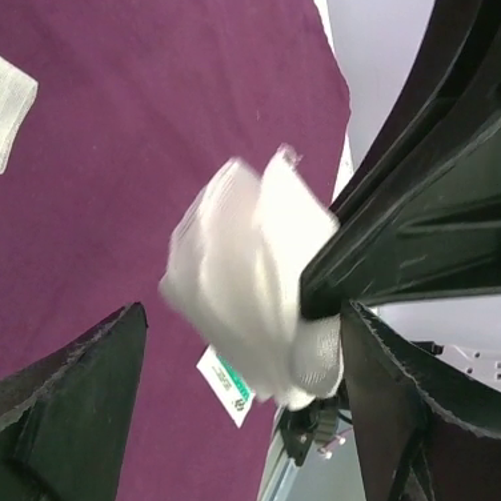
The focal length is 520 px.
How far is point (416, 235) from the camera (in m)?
0.153
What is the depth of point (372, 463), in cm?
10.8
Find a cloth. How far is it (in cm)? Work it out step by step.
Pixel: (247, 237)
Endpoints: (210, 342), (337, 225)
Size in the image = √((337 - 210)² + (342 - 225)²) = 173 px
Actual size ≈ 4.9 cm
Distance = focal length · actual size / size in the image = 520 · 4.9 / 173 = 14.7 cm
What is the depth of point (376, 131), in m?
0.723
